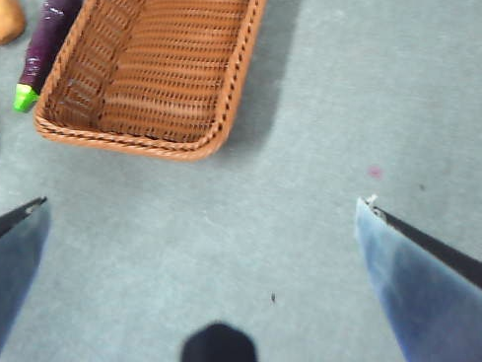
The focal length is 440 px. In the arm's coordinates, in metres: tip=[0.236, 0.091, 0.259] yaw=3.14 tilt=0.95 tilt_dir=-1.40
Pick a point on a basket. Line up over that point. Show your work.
Basket: pixel (167, 32)
Spot straight below the gripper: (285, 328)
Offset right in the image ≈ -0.107 m
Offset up in the image ≈ 0.306 m
Image right, in the arm's axes = (cos(yaw), sin(yaw)) = (cos(3.14), sin(3.14)) = (-1.000, 0.002)
Image up, in the arm's axes = (-sin(yaw), cos(yaw)) = (-0.002, -1.000)
Move = offset right × image right + offset up × image up = -0.107 × (-1.000, 0.002) + 0.306 × (-0.002, -1.000) = (0.106, -0.306) m
Goal = tip + move = (0.236, 0.091) + (0.106, -0.306) = (0.342, -0.215) m
Length of the move = √(0.106² + (-0.306)²) = 0.324 m
Already lined up (within 0.02 m)? 0.324 ≥ 0.02, so no
